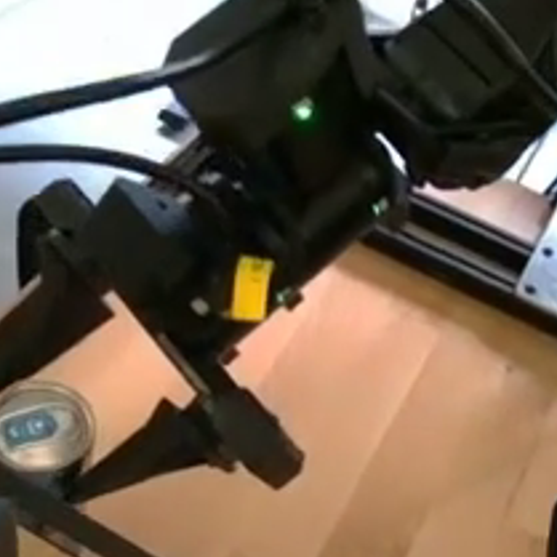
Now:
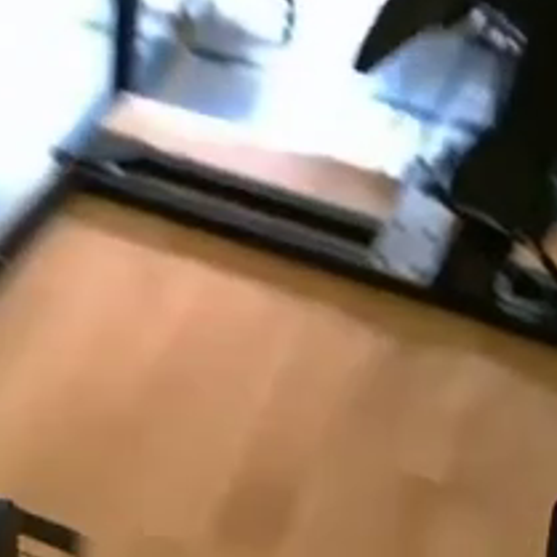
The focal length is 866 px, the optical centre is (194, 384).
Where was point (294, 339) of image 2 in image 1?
[422, 364]
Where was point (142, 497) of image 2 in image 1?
[243, 518]
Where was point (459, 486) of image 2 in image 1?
out of view
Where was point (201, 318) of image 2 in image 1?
[323, 326]
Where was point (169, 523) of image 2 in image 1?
[269, 552]
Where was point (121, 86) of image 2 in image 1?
hidden
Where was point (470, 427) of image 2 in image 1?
out of view
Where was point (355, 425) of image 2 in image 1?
[481, 469]
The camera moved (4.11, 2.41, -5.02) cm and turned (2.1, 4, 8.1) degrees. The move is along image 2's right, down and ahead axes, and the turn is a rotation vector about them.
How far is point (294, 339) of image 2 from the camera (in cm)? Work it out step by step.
Same point in image 1: (422, 364)
Lens distortion: small
Corrected for the turn = (422, 364) rotated by (-2.1, -4, -8.1) degrees = (356, 369)
Parallax in x = 356 - 294 = 62 px
Pixels from centre = 356 - 194 = 162 px
Depth = (focal length * move right - pixels from centre * move ahead) / parallax = (866 * 4.11 - 162 * (-5.02)) / 62 = (3559.26 - (-813.24)) / 62 = 4372.5 / 62 = 70.5 cm
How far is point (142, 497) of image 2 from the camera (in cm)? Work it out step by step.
Same point in image 1: (243, 518)
Lens distortion: small
Corrected for the turn = (243, 518) rotated by (-2.1, -4, -8.1) degrees = (204, 546)
Parallax in x = 204 - 142 = 62 px
Pixels from centre = 204 - 194 = 10 px
Depth = (focal length * move right - pixels from centre * move ahead) / parallax = (866 * 4.11 - 10 * (-5.02)) / 62 = (3559.26 - (-50.2)) / 62 = 3609.46 / 62 = 58.2 cm
